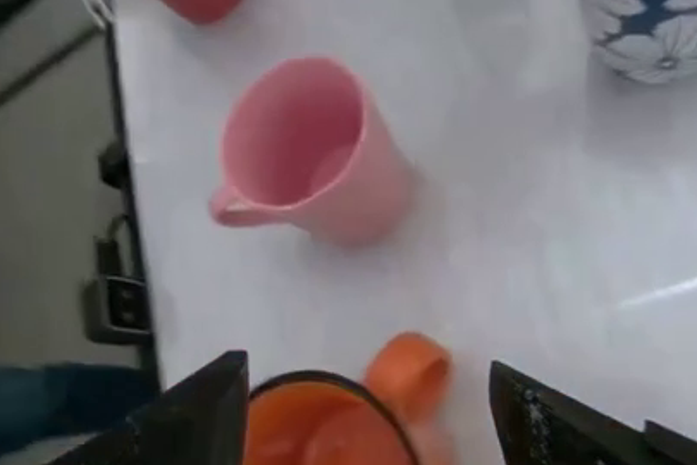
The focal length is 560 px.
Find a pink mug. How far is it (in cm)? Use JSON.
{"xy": [317, 171], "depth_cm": 37.9}
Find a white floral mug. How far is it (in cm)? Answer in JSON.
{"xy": [666, 7], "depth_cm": 23.0}
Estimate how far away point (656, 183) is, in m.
0.291
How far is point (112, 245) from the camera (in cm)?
46.1
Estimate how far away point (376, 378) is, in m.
0.259
